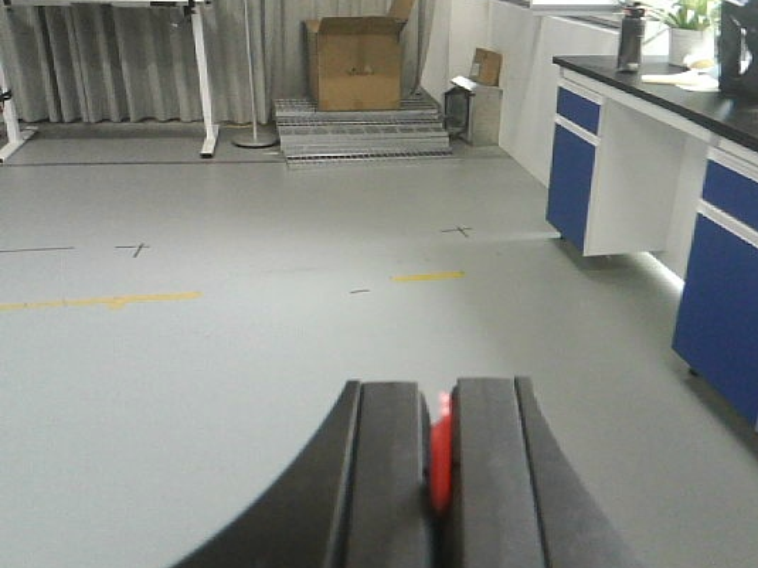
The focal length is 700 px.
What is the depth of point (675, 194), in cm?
252.5
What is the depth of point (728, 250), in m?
1.71
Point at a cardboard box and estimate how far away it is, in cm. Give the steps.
Position in the image: (354, 50)
Edge pixels: (360, 18), (365, 110)
Apparent span = √((365 − 360)² + (110 − 18)²) = 92 px
Actual span ≈ 51.7 cm
Depth = focal length × actual span ÷ apparent span = 700 × 51.7 ÷ 92 = 393.4 cm
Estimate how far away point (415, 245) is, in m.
2.80
